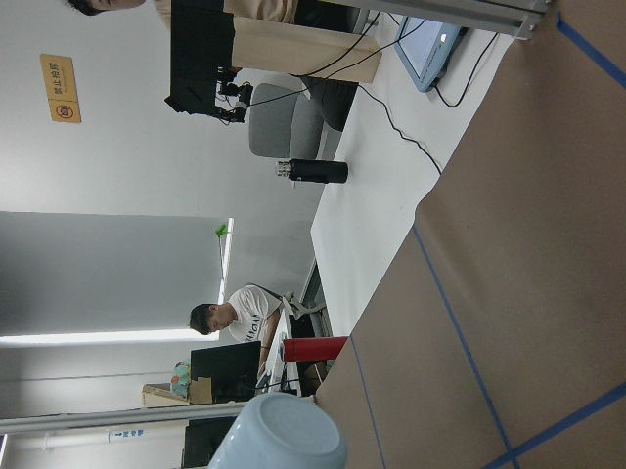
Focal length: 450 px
i need the depth for the spot at pixel <455, 40>
Approximately 84.9 cm

Say whether the spot at pixel <456, 428> is located less than 50 cm from the camera that shot this.
No

Quick one: depth of the spot at pixel <299, 65>?
Approximately 120.8 cm

what depth is the spot at pixel <488, 200> at
Approximately 62.4 cm

Let me know how far beyond the spot at pixel <112, 415> the spot at pixel <107, 133> sits along the viewing direction.
Approximately 151.9 cm

Find the depth of the spot at pixel <487, 282>.
Approximately 62.4 cm

dist the spot at pixel <299, 65> to the spot at pixel <487, 282>?
Approximately 82.8 cm

Distance between the spot at pixel <112, 415> and the spot at pixel <455, 40> please
Approximately 122.6 cm

